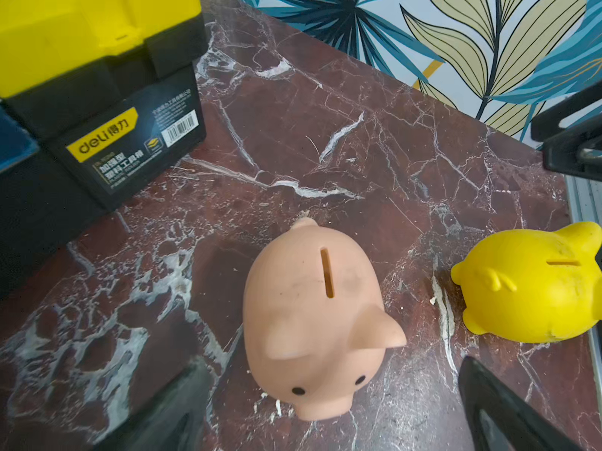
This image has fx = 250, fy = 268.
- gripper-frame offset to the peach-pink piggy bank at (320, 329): 7mm to the left, then 24mm down, then 39mm forward
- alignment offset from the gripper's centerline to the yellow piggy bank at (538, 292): 168mm to the right, then 51mm down
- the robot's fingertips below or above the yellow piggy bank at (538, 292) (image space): below
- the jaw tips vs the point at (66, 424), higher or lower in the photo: higher
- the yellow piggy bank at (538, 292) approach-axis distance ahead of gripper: 98mm
